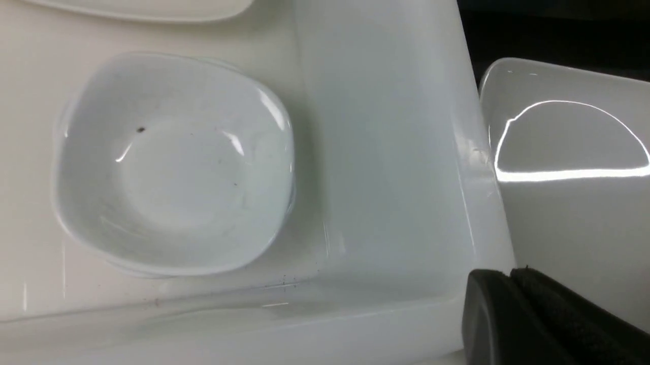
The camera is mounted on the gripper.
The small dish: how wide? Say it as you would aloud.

five inches

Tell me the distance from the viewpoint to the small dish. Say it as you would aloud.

eleven inches

